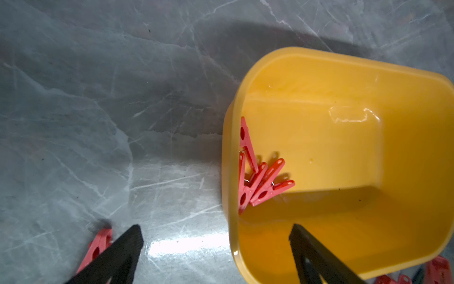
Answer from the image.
Which is nearer the fingertip pads, the red plastic clothespin near (246, 190) or the yellow plastic storage tub near (355, 118)?
The red plastic clothespin
